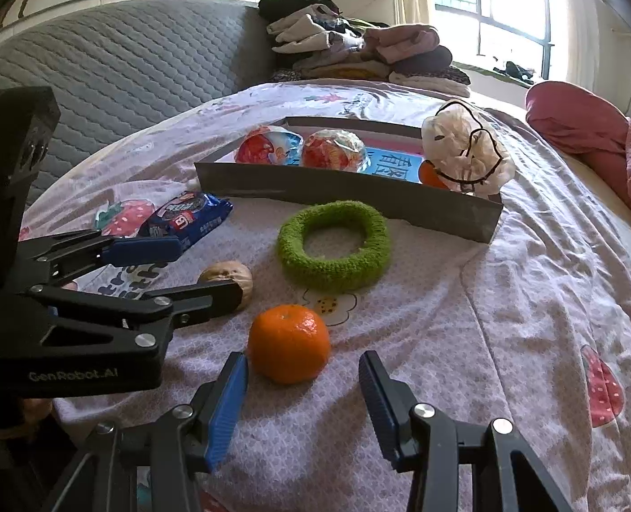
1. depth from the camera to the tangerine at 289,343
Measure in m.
Approximately 0.114 meters.
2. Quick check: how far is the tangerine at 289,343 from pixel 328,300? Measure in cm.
Approximately 5.1 centimeters.
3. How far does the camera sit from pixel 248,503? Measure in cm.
Approximately 7.6 centimeters.
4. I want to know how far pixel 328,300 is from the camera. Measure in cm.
Approximately 16.0 centimeters.
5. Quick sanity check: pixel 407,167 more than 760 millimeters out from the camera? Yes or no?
No.
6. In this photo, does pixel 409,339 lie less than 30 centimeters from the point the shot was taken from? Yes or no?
Yes.
